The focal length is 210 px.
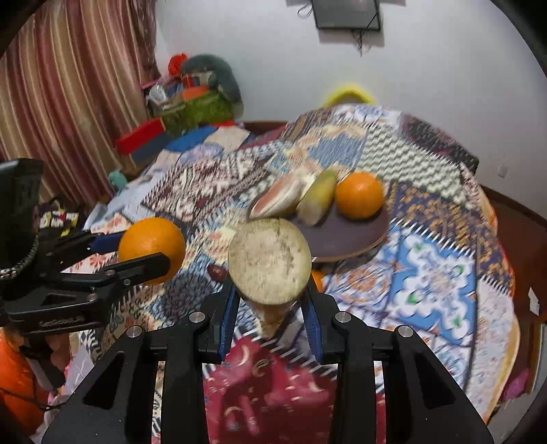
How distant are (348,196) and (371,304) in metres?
0.133

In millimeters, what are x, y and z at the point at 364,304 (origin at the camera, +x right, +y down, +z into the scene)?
(94, 76, 181)

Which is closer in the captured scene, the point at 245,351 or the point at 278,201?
the point at 245,351

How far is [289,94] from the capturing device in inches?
52.09

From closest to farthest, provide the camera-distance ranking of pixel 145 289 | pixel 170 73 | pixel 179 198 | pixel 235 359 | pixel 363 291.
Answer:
pixel 235 359
pixel 363 291
pixel 145 289
pixel 179 198
pixel 170 73

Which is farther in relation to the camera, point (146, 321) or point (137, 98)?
point (137, 98)

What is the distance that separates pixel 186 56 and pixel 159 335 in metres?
2.164

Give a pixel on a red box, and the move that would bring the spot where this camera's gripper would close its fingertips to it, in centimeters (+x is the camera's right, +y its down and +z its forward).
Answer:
(141,136), offset (-67.5, -52.2, 78.1)

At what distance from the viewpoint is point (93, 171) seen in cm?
124.2

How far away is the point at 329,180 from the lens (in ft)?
0.972

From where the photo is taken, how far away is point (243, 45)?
1.137 metres

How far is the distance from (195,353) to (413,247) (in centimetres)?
25.7

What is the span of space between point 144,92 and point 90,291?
2.060 meters

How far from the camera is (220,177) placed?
1.225 feet

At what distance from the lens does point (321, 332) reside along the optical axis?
0.072 meters

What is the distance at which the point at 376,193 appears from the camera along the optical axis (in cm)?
23.5

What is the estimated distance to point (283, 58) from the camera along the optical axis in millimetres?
1121

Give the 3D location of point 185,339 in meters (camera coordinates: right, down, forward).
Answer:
(-0.029, 0.041, 0.064)

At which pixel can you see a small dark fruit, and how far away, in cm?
(217, 272), 23.9 cm
